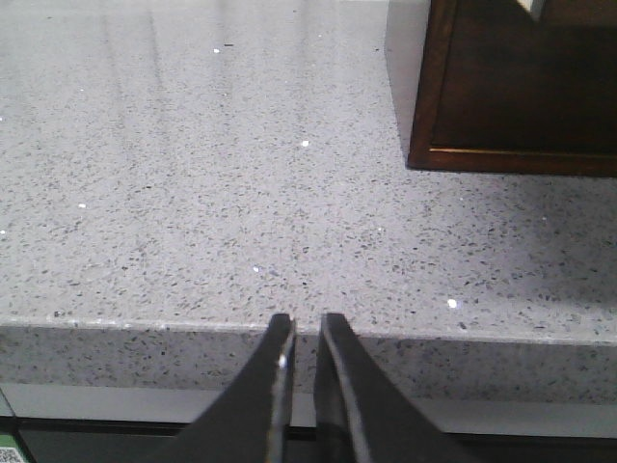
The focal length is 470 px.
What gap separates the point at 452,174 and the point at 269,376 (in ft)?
0.745

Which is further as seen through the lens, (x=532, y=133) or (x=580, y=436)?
(x=532, y=133)

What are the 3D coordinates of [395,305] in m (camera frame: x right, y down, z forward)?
(0.036, 0.039, 0.198)

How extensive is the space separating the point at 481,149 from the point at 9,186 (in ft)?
0.901

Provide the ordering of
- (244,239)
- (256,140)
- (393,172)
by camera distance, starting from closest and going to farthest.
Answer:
(244,239)
(393,172)
(256,140)

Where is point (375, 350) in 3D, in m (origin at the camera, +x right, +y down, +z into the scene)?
(0.026, 0.055, 0.189)

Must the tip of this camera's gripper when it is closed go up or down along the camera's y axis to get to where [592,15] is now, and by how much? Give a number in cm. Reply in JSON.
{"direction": "up", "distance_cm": 8.6}

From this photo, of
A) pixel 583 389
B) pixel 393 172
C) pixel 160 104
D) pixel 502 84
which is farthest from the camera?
pixel 160 104

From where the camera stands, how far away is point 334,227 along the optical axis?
0.795ft

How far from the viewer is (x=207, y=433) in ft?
0.218

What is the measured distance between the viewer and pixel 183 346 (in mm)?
193

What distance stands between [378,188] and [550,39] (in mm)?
114

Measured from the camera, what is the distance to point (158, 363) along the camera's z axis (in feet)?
0.654

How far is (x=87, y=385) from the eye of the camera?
0.686ft

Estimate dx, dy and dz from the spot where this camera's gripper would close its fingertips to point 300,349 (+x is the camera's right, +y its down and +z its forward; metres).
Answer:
(-0.003, 0.022, 0.075)

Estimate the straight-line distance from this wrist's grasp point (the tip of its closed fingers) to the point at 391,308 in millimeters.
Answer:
88

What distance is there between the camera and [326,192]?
0.270 meters

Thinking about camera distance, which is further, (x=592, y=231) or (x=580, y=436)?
(x=592, y=231)

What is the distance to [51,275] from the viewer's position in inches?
8.45

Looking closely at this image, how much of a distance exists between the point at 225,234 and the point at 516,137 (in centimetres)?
17.2

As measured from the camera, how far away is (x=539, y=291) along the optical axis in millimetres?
203

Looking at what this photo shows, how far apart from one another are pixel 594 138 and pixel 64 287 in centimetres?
28.2

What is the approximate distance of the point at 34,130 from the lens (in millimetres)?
340

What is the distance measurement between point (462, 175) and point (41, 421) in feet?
0.830

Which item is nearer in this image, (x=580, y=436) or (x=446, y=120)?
(x=580, y=436)

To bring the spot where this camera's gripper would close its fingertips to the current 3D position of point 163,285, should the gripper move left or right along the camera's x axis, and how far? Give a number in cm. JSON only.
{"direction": "left", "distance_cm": 6.3}

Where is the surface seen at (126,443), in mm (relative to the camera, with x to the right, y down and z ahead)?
(-87, 111, 230)
